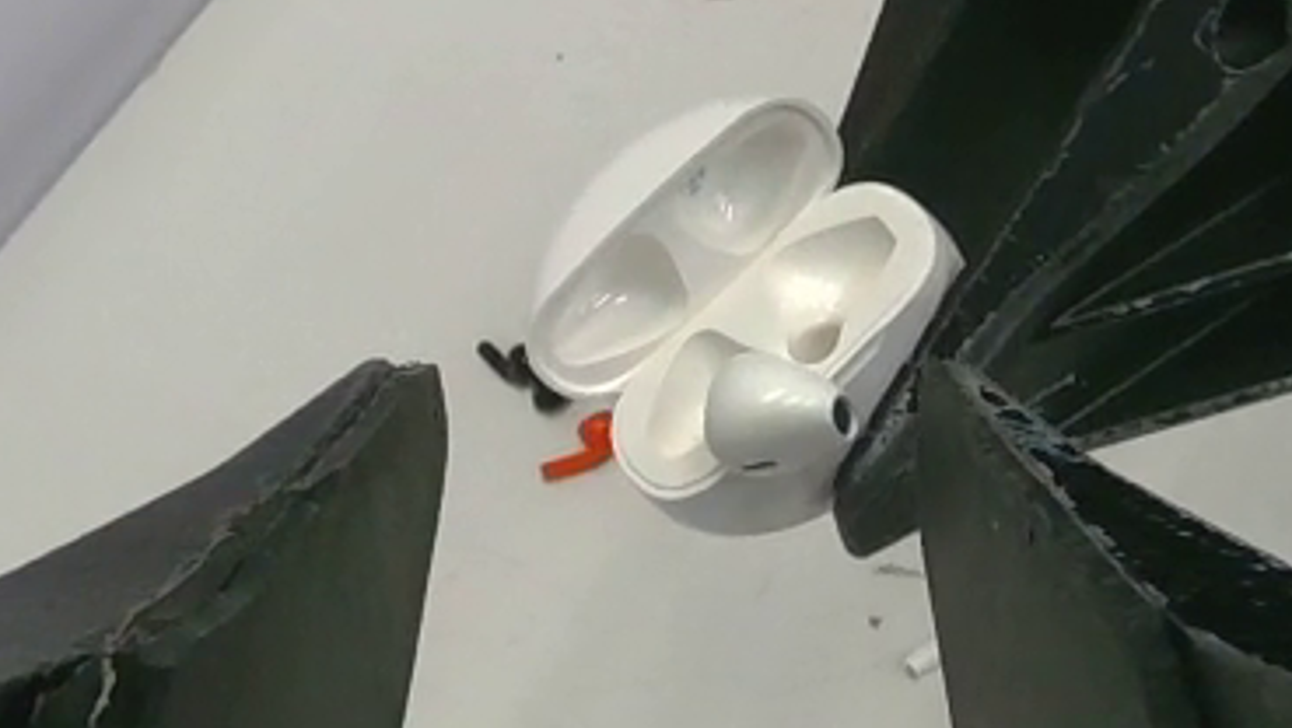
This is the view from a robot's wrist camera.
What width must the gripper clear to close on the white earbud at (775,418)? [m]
0.018m.
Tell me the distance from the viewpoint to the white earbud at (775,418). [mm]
160mm.
